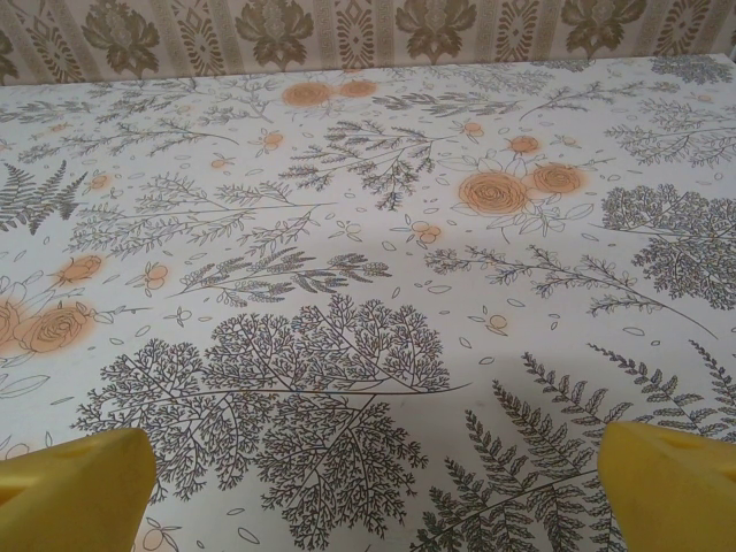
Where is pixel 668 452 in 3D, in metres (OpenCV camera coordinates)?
(0.050, 0.030, 0.075)

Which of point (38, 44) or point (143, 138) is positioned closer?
point (143, 138)

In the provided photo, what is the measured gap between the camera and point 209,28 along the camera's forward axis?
1.275 feet

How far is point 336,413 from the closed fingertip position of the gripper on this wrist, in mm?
90

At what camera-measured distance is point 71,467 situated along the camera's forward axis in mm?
73

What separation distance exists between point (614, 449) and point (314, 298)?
153 mm

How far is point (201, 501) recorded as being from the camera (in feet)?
0.53

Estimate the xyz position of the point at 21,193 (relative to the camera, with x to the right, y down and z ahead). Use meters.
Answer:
(-0.229, -0.054, 0.290)

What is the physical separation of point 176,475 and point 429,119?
0.876 ft

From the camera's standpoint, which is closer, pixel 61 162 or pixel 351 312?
pixel 351 312

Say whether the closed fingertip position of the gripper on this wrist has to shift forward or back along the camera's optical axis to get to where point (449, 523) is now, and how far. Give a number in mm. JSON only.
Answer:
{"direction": "forward", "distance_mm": 58}

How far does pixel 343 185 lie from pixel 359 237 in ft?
0.15

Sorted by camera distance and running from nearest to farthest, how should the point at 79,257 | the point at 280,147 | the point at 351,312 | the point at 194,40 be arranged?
the point at 351,312, the point at 79,257, the point at 280,147, the point at 194,40

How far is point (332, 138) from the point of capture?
311 mm

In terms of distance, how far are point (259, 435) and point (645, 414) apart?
15.0cm

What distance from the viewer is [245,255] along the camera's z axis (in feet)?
0.79

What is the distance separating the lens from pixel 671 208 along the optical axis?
0.25 metres

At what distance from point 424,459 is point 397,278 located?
89 mm

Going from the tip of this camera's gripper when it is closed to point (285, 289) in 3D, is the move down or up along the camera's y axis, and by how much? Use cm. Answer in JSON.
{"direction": "up", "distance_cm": 2.9}

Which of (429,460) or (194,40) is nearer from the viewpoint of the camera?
(429,460)

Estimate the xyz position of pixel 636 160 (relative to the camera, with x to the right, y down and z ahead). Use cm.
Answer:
(16.5, -7.2, 27.7)

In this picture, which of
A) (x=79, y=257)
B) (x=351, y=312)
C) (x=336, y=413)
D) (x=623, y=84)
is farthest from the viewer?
(x=623, y=84)

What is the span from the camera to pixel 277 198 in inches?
10.70

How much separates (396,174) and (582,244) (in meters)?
0.12

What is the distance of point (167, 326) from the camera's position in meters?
0.21

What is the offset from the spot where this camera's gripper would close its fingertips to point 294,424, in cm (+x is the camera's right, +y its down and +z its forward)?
(-3.1, 2.4, 8.4)

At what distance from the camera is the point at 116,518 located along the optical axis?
0.08 metres
